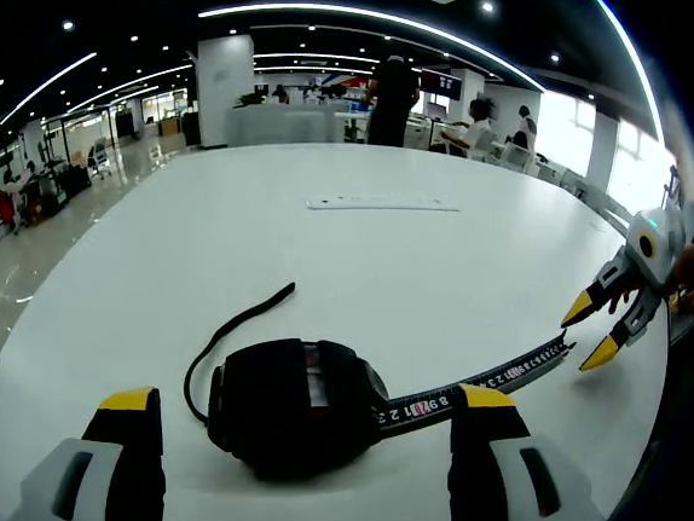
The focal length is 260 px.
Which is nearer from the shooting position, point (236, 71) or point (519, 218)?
point (519, 218)

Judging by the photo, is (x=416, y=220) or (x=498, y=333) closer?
(x=498, y=333)

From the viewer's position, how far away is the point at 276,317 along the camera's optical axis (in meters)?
0.220

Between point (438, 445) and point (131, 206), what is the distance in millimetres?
650

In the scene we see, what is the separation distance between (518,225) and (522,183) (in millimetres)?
536

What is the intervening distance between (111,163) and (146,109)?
1875 mm

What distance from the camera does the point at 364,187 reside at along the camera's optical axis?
496 millimetres

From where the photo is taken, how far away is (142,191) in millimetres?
478

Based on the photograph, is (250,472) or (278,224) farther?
(278,224)

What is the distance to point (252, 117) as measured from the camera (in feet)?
3.059

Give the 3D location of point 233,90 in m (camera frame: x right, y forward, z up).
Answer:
(-2.046, 3.745, 3.288)

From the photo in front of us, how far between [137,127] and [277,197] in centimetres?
630.9

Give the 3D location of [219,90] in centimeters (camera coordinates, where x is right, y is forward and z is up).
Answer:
(-230.6, 362.5, 327.9)

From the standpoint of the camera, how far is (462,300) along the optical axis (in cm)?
25.6

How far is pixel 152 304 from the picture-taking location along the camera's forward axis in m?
0.209

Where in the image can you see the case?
[296, 406]

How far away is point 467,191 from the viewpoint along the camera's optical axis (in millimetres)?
566

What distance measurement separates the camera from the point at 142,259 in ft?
0.871
